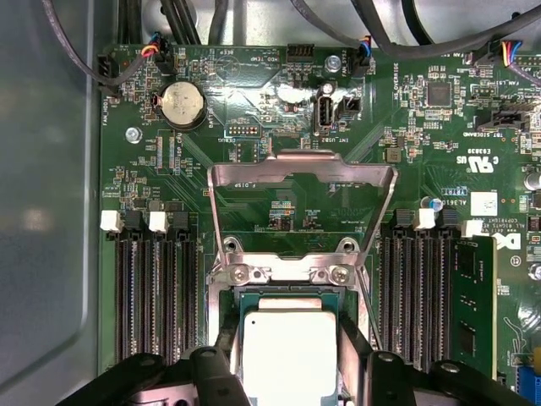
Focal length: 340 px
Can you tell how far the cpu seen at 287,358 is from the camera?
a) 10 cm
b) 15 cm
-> b) 15 cm
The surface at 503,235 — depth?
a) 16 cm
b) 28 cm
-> a) 16 cm
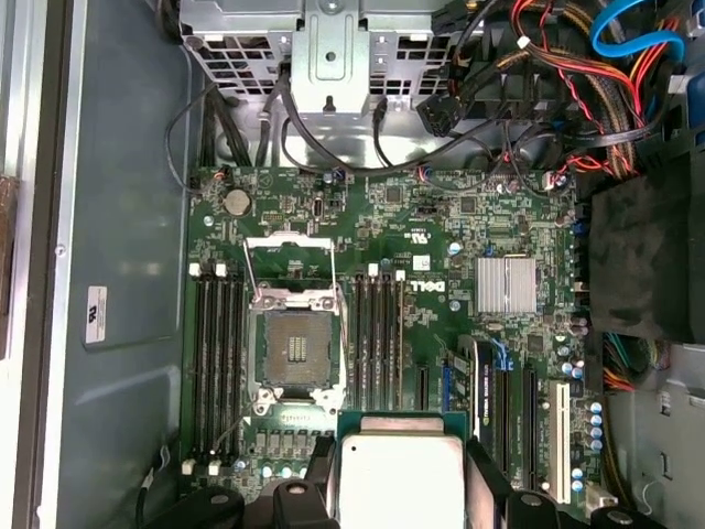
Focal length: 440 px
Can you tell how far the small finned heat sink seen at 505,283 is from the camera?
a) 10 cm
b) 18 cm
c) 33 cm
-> c) 33 cm
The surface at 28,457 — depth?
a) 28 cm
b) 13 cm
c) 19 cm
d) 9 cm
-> c) 19 cm
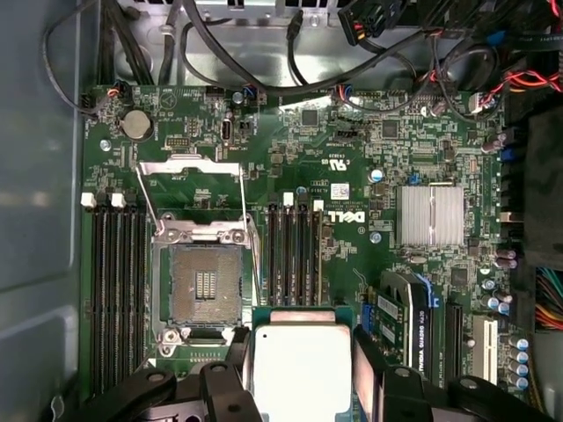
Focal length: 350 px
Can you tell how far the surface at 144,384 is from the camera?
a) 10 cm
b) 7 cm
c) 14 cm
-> a) 10 cm
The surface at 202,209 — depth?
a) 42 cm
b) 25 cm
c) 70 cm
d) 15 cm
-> b) 25 cm
